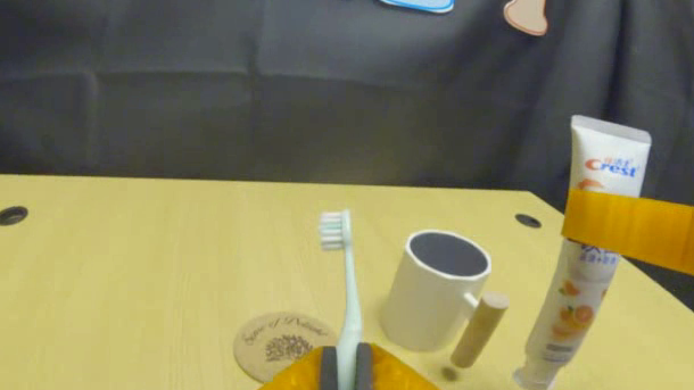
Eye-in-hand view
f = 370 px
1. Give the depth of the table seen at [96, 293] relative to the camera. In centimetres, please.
29.7 centimetres
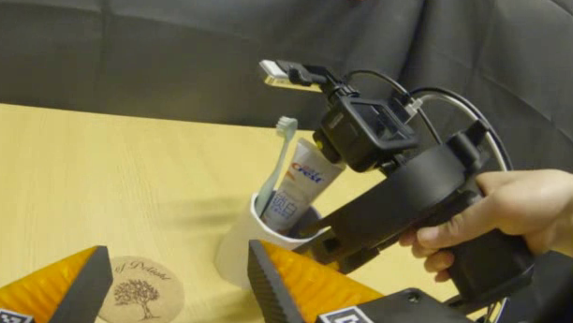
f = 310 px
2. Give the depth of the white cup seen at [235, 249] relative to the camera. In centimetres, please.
30.8 centimetres
